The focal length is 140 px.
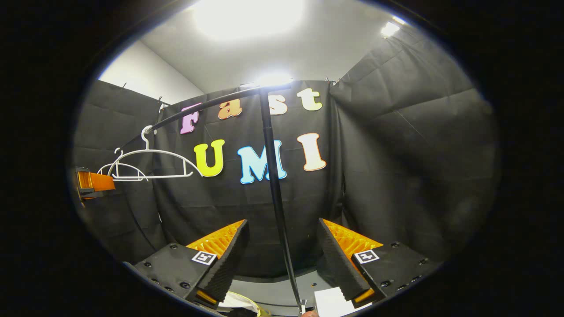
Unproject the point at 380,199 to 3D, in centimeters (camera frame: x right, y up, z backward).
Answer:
(47.8, -20.9, -55.3)

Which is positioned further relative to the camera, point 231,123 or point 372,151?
point 231,123

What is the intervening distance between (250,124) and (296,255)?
120.6 centimetres

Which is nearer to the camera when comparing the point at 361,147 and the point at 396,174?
the point at 396,174

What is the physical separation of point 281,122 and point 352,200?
80.5 centimetres

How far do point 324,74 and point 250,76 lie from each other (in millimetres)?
1583

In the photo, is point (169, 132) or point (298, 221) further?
point (169, 132)

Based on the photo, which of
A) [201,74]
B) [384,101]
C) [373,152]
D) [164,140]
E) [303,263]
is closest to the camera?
[384,101]

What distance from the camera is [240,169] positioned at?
0.963 metres

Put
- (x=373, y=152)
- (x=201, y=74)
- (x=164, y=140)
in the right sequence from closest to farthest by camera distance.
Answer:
(x=373, y=152)
(x=164, y=140)
(x=201, y=74)

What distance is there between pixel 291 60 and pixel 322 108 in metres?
1.906

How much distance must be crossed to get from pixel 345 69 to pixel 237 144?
2.903 metres

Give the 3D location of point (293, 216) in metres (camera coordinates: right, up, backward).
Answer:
(0.068, -0.420, -0.880)

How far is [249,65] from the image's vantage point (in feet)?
6.518

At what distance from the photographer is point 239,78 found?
2327 millimetres

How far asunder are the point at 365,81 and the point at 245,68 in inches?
94.55

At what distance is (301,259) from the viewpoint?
0.842m

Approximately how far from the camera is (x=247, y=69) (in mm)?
2084

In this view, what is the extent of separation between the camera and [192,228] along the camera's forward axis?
0.839m

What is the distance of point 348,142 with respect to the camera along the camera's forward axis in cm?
82.8

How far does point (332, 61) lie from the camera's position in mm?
1941

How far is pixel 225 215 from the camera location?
2.901 ft

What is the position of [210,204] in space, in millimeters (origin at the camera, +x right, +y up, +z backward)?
(-542, -359, -900)
